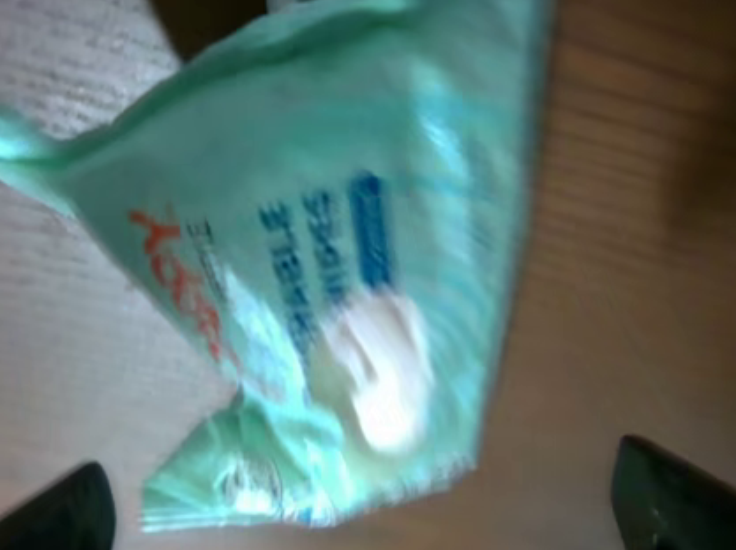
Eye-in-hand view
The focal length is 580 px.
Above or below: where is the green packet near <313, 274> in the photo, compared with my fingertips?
above

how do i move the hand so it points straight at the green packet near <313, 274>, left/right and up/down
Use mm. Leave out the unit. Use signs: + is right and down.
[-4, -41]

